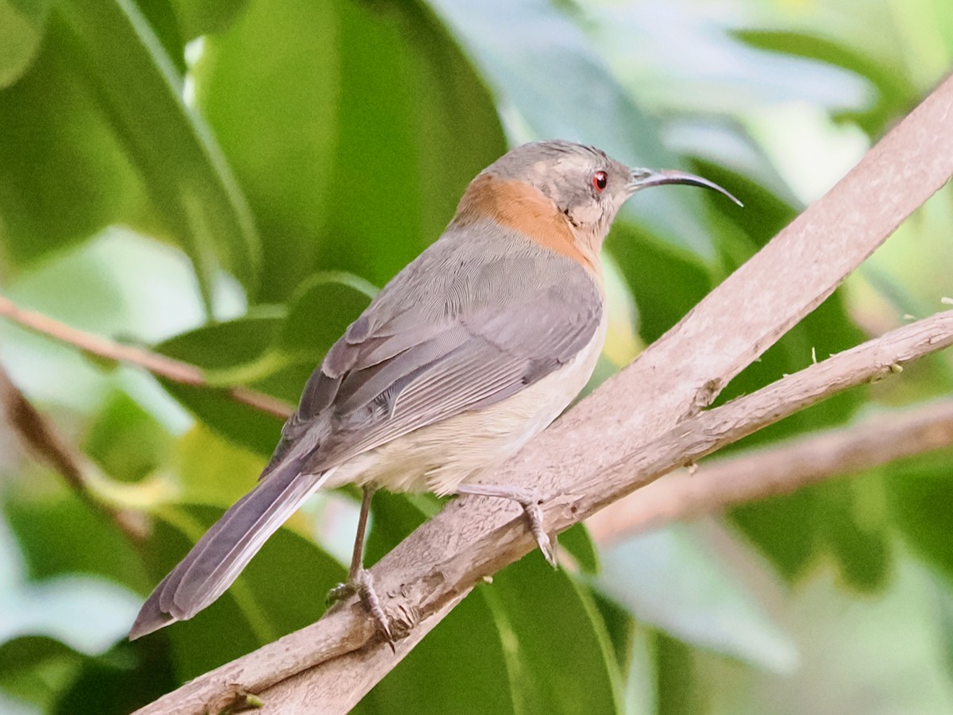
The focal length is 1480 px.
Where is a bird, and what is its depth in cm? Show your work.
Location: (444, 364)
Opposite edges: (139, 635), (634, 168)
Size in pixels = √((634 - 139)² + (635 - 168)²) = 681 px
Physical size ≈ 13.1 cm
Depth = focal length · physical size / size in pixels = 1480 · 13.1 / 681 = 28.5 cm
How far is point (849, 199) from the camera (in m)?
0.305
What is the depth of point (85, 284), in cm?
39.4
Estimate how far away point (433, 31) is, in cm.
30.9
